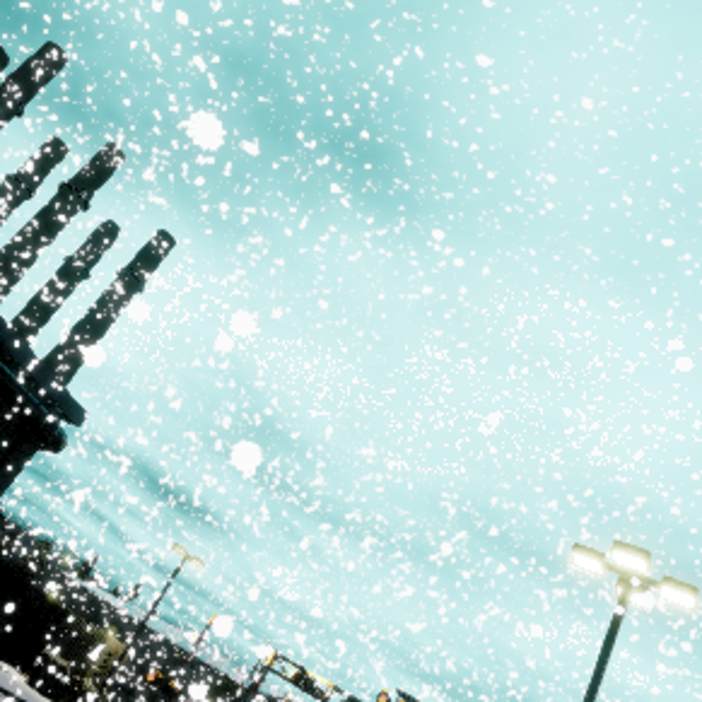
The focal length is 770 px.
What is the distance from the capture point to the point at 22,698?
29930 millimetres

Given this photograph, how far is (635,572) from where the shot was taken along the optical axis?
17.3 m

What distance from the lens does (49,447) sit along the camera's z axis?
3253cm

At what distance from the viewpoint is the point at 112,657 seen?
144 feet

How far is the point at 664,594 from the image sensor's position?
56.5 ft
